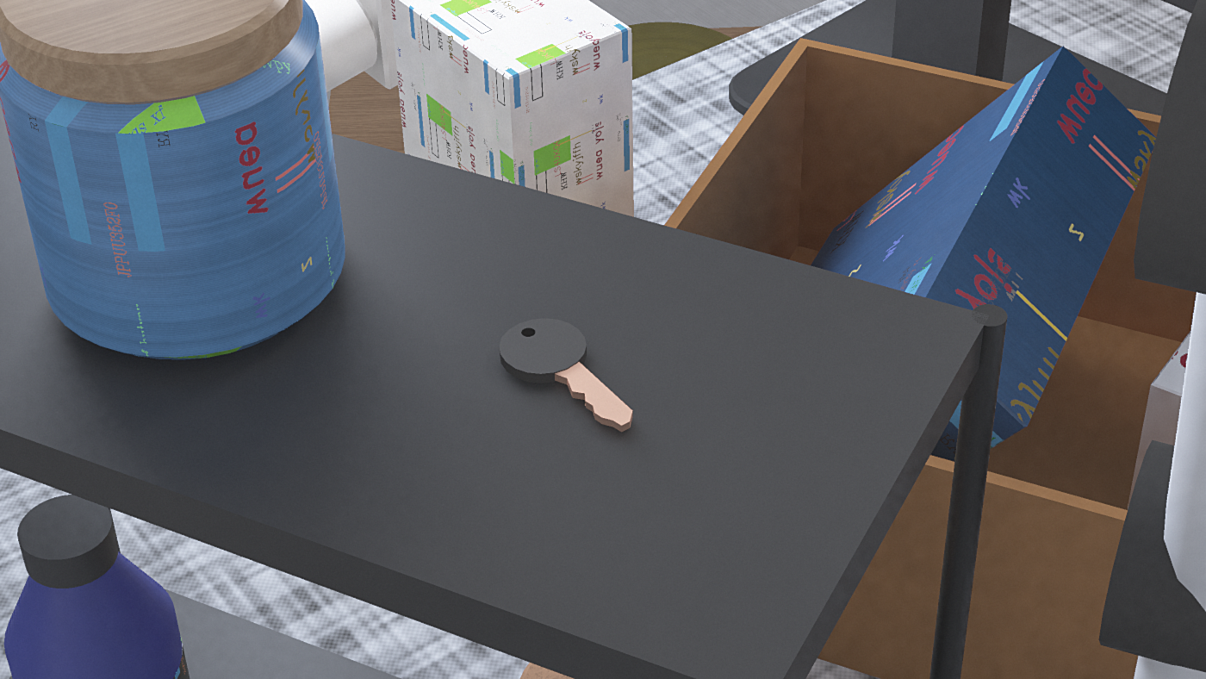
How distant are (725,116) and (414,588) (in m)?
0.680

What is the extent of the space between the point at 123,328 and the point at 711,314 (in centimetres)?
16.2

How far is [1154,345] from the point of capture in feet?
3.292

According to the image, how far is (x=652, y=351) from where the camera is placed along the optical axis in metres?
0.586

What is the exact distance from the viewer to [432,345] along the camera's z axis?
1.935 ft

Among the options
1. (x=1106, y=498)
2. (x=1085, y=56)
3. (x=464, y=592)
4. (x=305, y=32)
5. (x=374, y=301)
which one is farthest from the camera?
(x=1085, y=56)

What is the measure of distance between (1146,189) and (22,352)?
12.35 inches

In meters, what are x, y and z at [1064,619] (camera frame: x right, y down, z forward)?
(0.171, 0.104, 0.788)

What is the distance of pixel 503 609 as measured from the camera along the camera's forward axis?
1.678ft

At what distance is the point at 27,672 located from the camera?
2.272 ft

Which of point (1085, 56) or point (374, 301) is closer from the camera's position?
point (374, 301)

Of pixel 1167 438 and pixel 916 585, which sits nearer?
pixel 916 585

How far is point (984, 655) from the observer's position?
2.681 feet

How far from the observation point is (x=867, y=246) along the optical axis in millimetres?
926

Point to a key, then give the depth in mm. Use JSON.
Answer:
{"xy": [561, 363], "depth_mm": 577}

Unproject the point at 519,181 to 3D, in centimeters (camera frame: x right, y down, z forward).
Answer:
(-3.6, -6.8, 90.9)

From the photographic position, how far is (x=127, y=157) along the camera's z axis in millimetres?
537

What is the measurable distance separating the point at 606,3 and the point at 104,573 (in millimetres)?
2396
